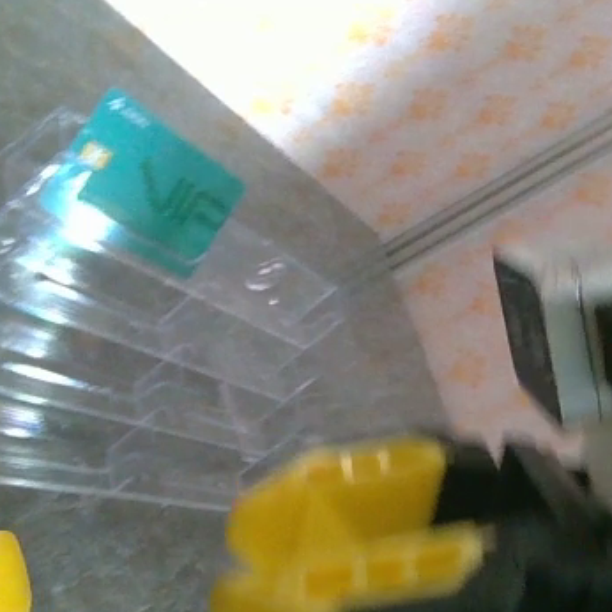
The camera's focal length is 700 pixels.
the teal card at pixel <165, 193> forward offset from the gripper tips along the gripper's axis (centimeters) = 22
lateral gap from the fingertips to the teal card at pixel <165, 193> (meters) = 0.09 left
